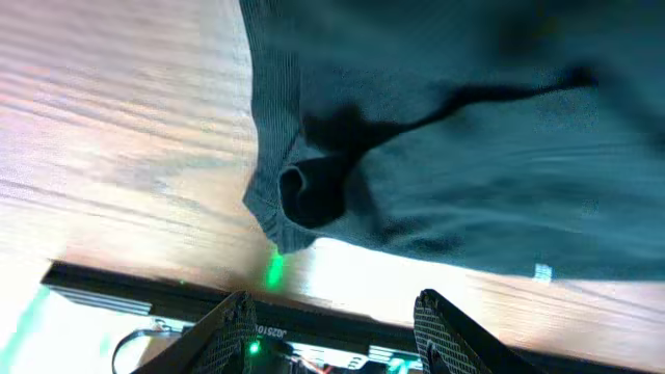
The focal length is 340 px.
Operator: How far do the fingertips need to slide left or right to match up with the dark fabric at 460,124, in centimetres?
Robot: 4.1 cm right
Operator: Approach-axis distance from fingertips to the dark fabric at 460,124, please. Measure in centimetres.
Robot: 3.5 cm
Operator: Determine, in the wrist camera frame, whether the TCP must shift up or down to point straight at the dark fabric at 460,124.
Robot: up
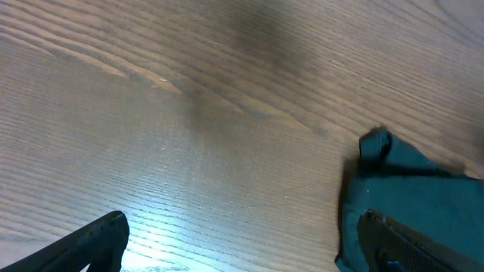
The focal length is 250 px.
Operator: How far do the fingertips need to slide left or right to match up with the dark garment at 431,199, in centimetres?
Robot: 25.1 cm right
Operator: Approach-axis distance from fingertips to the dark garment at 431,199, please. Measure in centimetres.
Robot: 18.5 cm
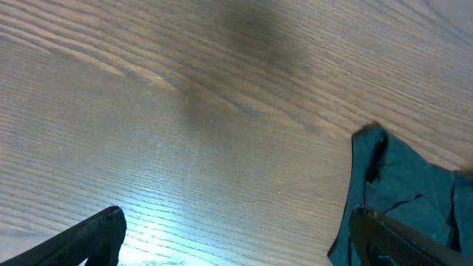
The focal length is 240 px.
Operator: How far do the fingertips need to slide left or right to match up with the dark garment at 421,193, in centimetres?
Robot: 25.2 cm right
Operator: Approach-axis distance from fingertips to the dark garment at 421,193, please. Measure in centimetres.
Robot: 18.7 cm
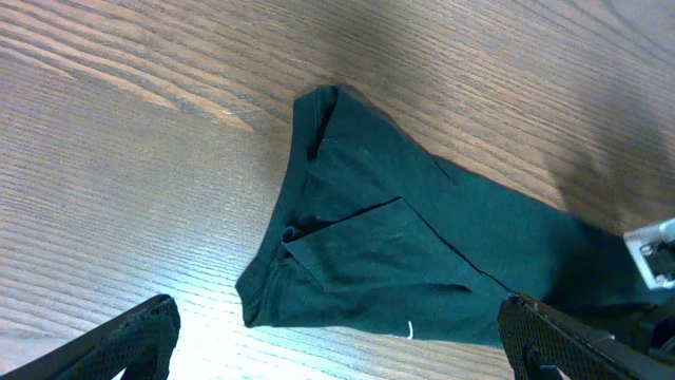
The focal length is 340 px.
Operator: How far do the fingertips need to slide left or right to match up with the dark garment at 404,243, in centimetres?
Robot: 5.5 cm right
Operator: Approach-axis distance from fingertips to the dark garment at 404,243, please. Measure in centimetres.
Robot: 17.3 cm
